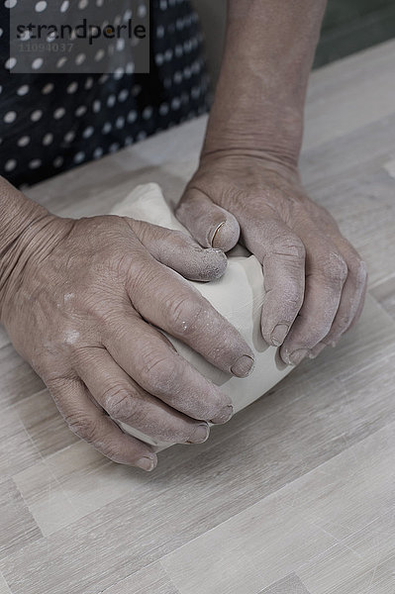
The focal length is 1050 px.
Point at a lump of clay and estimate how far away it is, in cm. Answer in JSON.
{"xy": [226, 300], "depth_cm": 71.1}
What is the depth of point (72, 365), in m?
0.716
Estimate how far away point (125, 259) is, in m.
0.716
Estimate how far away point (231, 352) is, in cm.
69.1
